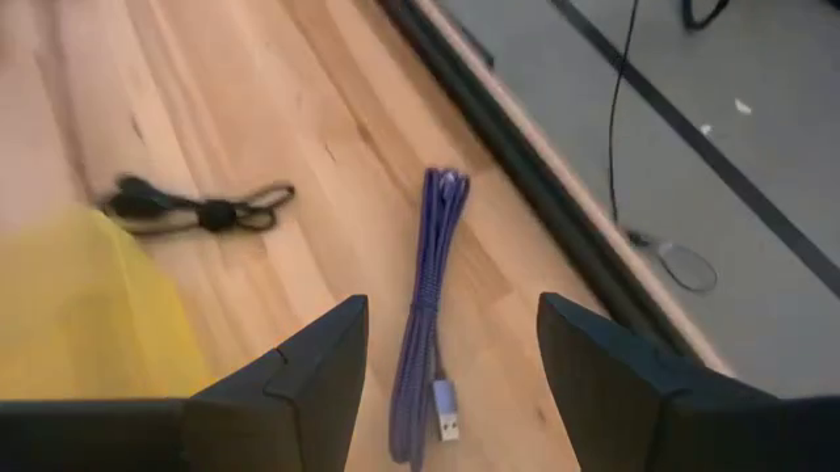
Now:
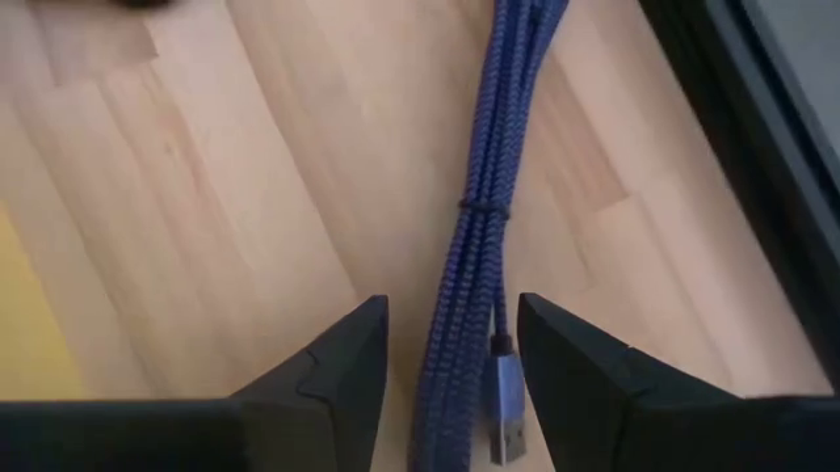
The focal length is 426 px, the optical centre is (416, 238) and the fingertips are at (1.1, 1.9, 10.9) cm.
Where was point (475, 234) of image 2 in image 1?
[419, 320]
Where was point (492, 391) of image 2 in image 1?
[433, 399]
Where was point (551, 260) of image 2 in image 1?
[468, 331]
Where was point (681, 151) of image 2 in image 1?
[546, 262]
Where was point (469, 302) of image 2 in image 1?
[418, 355]
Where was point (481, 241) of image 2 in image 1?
[422, 324]
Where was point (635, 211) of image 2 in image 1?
[518, 298]
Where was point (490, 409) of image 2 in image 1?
[433, 409]
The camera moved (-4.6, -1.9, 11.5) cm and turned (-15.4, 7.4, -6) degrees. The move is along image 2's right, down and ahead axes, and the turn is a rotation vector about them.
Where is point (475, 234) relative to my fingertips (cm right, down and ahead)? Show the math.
Match in image 1: (419, 320)
Lens distortion: small
Without the rotation = (419, 320) rotated by (15.4, -7.4, 6) degrees = (361, 202)
Parallax in x = 361 - 475 = -114 px
Pixels from centre = 361 - 416 = -55 px
Depth = (focal length * move right - pixels from centre * move ahead) / parallax = (426 * (-4.6) - (-55) * 11.5) / (-114) = (-1959.6 - (-632.5)) / (-114) = -1327.1 / (-114) = 11.6 cm
Right of the camera = (x - centre x) * depth / focal length = (475 - 416) * 11.6 / 426 = 1.6 cm
Down from the camera = (y - centre y) * depth / focal length = (234 - 238) * 11.6 / 426 = -0.1 cm
Offset = (right, down, depth) - fingertips = (1.6, -0.1, 11.6) - (1.1, 1.9, 10.9) = (0.5, -2.0, 0.7) cm
Between the fingers? maybe
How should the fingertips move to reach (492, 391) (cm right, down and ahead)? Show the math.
Match in image 1: (433, 399)
Lens distortion: small
Without the rotation = (433, 399) rotated by (15.4, -7.4, 6) degrees = (368, 276)
Parallax in x = 368 - 492 = -124 px
Pixels from centre = 368 - 416 = -48 px
Depth = (focal length * move right - pixels from centre * move ahead) / parallax = (426 * (-4.6) - (-48) * 11.5) / (-124) = (-1959.6 - (-552)) / (-124) = -1407.6 / (-124) = 11.4 cm
Right of the camera = (x - centre x) * depth / focal length = (492 - 416) * 11.4 / 426 = 2.0 cm
Down from the camera = (y - centre y) * depth / focal length = (391 - 238) * 11.4 / 426 = 4.1 cm
Offset = (right, down, depth) - fingertips = (2.0, 4.1, 11.4) - (1.1, 1.9, 10.9) = (0.9, 2.2, 0.5) cm
Between the fingers? no
